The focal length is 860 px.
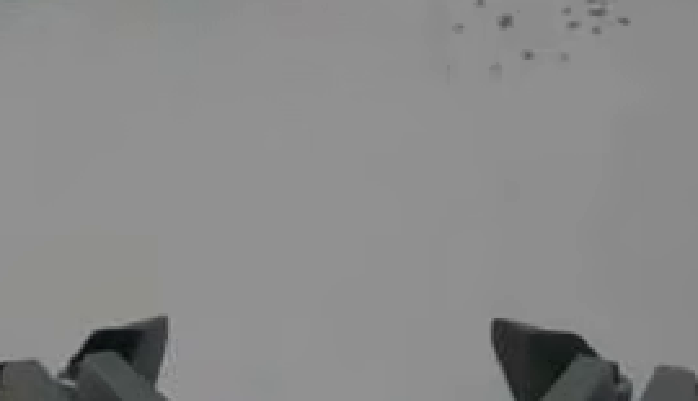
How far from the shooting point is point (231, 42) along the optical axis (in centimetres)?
58.1

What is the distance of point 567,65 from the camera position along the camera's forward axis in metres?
0.493

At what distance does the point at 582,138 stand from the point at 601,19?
0.117 meters

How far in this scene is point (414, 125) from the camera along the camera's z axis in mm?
476

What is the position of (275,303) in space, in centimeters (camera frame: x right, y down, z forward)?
(-3.4, 4.6, 39.2)

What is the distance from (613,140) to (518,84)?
0.238 ft

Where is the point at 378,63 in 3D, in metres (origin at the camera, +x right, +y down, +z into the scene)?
(0.018, -0.085, 0.528)

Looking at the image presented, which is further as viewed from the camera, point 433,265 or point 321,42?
point 321,42

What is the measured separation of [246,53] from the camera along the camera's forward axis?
0.568 m

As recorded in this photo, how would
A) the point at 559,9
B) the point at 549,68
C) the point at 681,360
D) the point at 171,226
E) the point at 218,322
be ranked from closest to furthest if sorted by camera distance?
the point at 681,360 → the point at 218,322 → the point at 171,226 → the point at 549,68 → the point at 559,9

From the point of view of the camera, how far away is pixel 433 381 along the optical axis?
347 mm

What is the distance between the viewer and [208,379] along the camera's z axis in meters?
0.366

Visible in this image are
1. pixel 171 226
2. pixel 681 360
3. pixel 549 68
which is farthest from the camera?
pixel 549 68

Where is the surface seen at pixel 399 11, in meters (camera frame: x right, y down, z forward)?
(0.033, -0.128, 0.574)

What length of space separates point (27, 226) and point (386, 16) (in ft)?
0.877

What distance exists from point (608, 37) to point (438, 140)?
13.0 centimetres

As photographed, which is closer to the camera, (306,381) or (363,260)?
(306,381)

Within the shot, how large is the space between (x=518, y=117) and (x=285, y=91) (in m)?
0.144

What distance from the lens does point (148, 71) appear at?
57.4cm

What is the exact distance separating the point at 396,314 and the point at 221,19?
1.040 feet

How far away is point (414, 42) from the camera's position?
539 mm

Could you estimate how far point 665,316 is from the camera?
35.2cm

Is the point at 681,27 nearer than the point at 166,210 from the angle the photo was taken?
No
